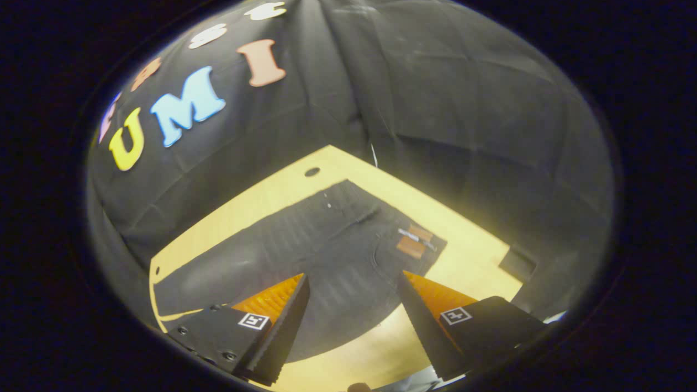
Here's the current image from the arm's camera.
Prompt: Camera distance of the waist at pixel (416,239)?
1. 437 mm
2. 162 mm
3. 719 mm
4. 266 mm
Response: 4

Prompt: What's the distance between the spot at pixel (270,184) and the waist at pixel (416,239)?
1. 511 mm
2. 154 mm
3. 343 mm
4. 230 mm
Response: 1

Prompt: Tell me the distance from the viewpoint to the spot at pixel (322,164).
1. 593 mm
2. 341 mm
Response: 1

Prompt: what is distance of the spot at pixel (338,183) to the camera
1. 785 mm
2. 275 mm
3. 464 mm
4. 1326 mm
Response: 3

Prompt: what depth is the spot at pixel (239,298) at
1. 329 mm
2. 464 mm
3. 233 mm
4. 654 mm
Response: 3

Prompt: Now find how far the spot at pixel (352,123) is from the spot at pixel (204,237).
1. 1374 mm
2. 840 mm
Response: 2

